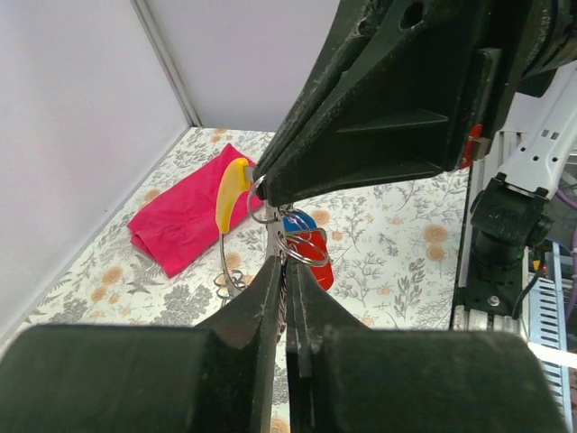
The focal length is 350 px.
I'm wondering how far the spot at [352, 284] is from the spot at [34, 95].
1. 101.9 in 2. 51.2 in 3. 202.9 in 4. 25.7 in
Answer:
4
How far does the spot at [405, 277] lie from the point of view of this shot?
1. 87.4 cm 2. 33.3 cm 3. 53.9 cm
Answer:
3
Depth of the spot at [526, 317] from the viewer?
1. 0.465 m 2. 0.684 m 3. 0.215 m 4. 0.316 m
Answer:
1
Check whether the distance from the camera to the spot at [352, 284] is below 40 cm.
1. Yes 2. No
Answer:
2
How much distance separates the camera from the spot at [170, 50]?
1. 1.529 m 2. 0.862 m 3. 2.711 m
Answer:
2
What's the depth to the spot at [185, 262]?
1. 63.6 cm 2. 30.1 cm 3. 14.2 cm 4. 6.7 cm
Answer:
1
